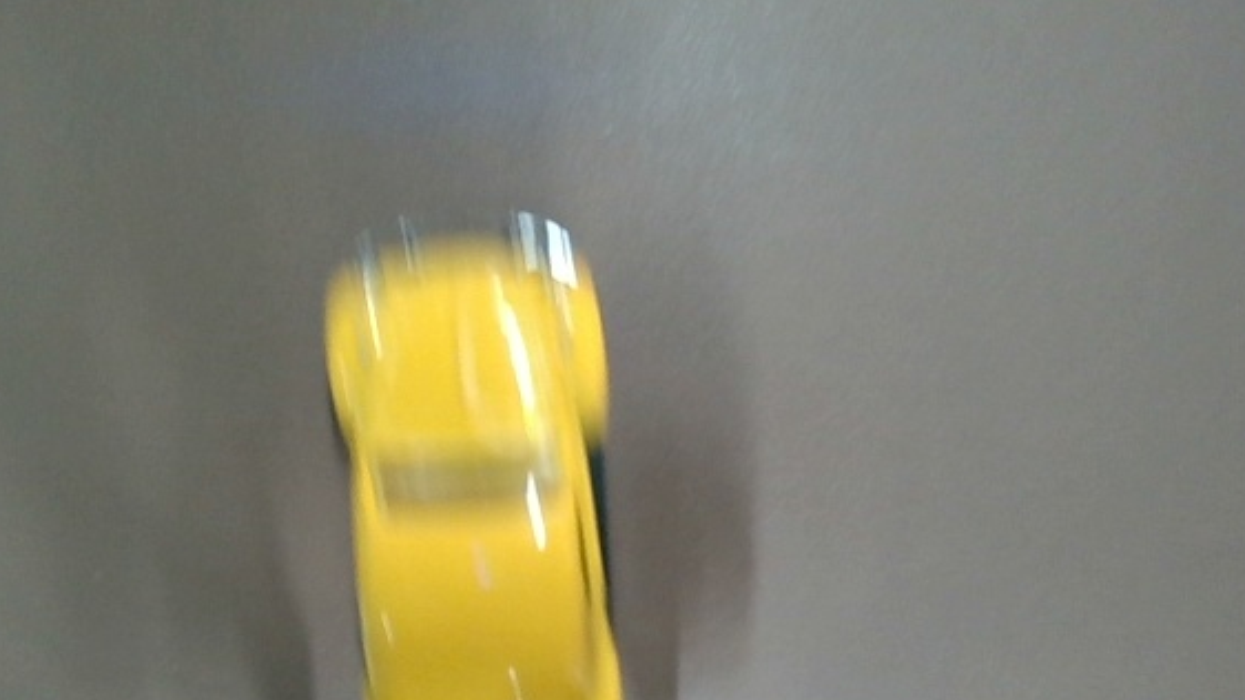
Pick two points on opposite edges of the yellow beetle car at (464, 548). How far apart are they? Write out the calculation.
Physical span: about 3.7 cm
Edges: (355, 560), (603, 534)
Apparent span = sqrt((603 - 355)^2 + (560 - 534)^2) = 249 px
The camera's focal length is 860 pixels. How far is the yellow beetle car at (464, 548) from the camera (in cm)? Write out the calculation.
Distance = focal length * physical span / apparent span = 860 * 3.7 / 249 = 12.8 cm
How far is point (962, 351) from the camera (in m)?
0.159
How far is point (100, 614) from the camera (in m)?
0.158
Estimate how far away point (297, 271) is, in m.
0.153
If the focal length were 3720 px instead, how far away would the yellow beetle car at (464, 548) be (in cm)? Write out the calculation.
Distance = focal length * physical span / apparent span = 3720 * 3.7 / 249 = 55.3 cm
